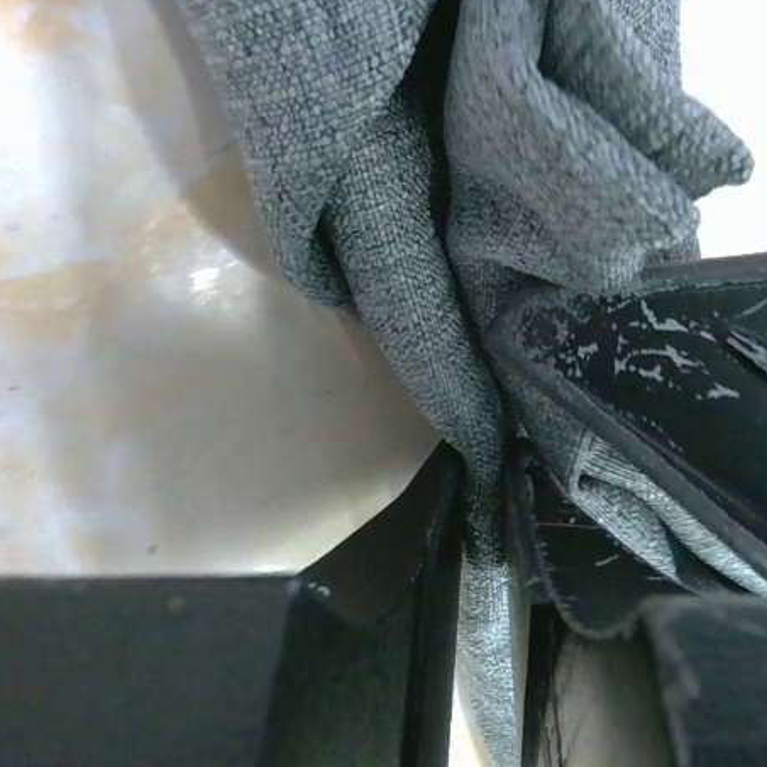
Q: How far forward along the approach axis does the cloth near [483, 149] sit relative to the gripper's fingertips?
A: 0.4 inches.
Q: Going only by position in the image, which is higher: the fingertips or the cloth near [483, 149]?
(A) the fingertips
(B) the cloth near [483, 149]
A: B
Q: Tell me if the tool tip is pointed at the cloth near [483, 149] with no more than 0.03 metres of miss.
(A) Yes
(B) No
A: B
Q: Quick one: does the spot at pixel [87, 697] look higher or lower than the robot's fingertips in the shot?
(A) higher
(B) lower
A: B
